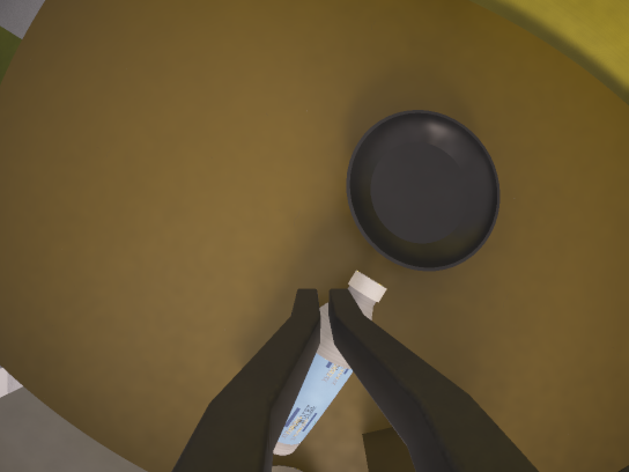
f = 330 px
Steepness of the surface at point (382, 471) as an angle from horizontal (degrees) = 90
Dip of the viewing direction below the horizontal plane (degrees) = 88
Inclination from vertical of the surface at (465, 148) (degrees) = 44
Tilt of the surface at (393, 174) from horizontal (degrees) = 0
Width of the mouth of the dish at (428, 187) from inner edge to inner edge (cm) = 13.7
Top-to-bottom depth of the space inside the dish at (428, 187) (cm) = 2.3
